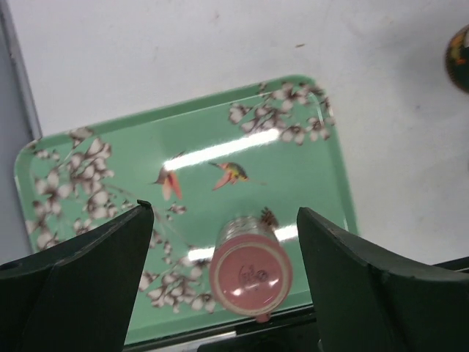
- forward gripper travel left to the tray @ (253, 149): 20.5 cm.
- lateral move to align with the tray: Right: 3.0 cm.
